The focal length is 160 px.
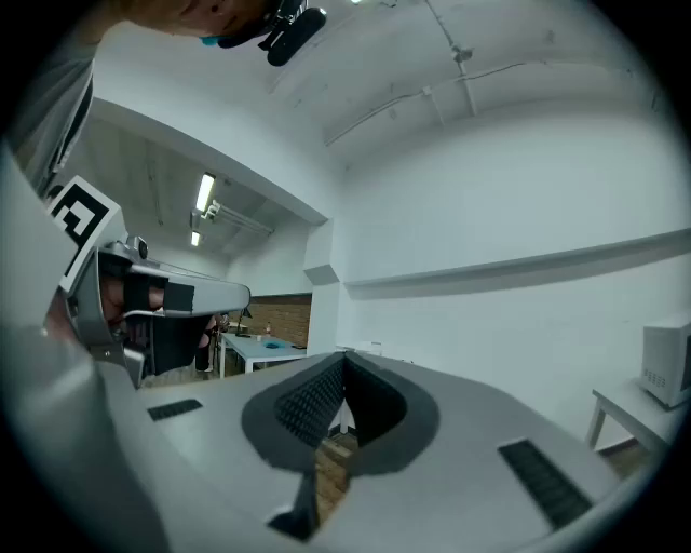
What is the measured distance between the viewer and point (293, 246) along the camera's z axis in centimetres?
239.9

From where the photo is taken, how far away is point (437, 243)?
104.7 cm

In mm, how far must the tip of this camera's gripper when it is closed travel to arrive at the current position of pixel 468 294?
1215

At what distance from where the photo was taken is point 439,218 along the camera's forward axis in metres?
1.07

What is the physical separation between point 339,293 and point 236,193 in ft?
9.41

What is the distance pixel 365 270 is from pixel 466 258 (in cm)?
78.1

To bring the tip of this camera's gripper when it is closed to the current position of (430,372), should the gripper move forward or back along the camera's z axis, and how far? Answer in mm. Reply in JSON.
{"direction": "back", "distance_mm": 31}

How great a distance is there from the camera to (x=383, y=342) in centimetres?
127.2

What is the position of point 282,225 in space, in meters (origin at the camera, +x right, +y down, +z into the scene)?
(-1.195, -0.915, 2.915)

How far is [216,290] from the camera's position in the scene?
0.12m

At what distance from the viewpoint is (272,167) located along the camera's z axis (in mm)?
1151

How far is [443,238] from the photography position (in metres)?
1.03

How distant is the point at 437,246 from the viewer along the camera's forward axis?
104.0 centimetres

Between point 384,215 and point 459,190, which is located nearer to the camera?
point 459,190

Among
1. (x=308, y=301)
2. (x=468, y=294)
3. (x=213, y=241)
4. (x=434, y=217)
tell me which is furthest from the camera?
(x=213, y=241)

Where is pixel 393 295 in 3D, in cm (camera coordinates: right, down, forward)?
(40.7, 18.6, 133.5)

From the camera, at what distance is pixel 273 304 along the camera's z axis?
260.5 centimetres

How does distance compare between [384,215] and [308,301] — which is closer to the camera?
[384,215]

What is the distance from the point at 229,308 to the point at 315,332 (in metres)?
1.53

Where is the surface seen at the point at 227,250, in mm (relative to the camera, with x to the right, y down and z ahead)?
(-3924, -776, 4707)

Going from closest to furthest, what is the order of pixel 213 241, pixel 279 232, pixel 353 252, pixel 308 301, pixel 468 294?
pixel 468 294, pixel 353 252, pixel 308 301, pixel 279 232, pixel 213 241

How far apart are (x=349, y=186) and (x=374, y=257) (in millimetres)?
1069

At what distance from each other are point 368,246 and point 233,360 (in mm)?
3529

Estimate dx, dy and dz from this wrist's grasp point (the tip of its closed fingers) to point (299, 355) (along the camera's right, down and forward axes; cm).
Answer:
(-45.0, 77.4, 139.1)

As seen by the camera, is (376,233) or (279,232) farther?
(279,232)

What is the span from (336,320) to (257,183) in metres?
1.35

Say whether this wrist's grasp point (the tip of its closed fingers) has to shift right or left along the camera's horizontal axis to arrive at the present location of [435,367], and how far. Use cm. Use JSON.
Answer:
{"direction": "right", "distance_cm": 64.3}
